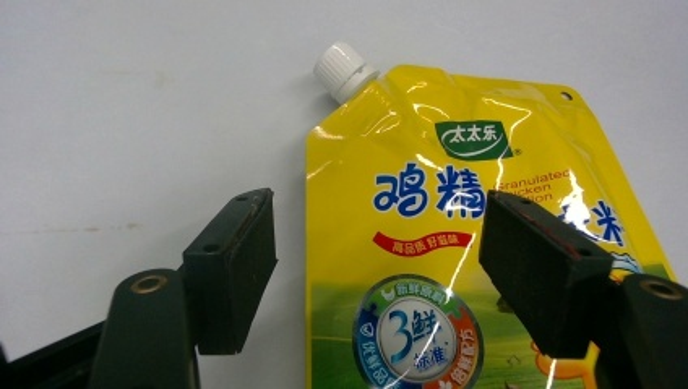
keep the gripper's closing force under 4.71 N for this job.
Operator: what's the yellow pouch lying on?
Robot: a plain, pale flat surface
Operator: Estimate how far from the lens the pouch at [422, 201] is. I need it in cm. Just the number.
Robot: 13.7
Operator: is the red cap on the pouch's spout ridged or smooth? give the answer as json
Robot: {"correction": "the cap is white, not red", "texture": "ridged"}
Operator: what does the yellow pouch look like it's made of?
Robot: it looks like shiny, flexible plastic film.
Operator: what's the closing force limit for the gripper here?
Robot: the closing force should stay under 4.71 N.
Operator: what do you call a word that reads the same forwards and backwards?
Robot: it's called a palindrome.
